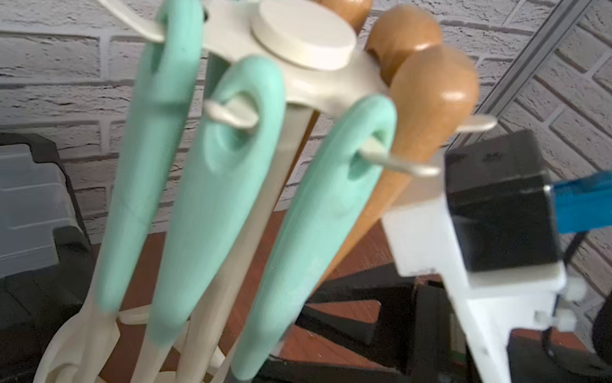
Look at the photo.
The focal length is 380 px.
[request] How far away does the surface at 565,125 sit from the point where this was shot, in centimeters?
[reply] 71.9 cm.
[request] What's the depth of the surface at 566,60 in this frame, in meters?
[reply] 0.711 m.
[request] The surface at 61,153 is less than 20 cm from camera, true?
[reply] No.
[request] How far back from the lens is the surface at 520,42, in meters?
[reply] 0.718 m.
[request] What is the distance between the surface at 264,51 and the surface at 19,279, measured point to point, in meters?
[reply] 0.258 m.
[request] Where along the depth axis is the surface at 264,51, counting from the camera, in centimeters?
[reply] 9.1 cm.
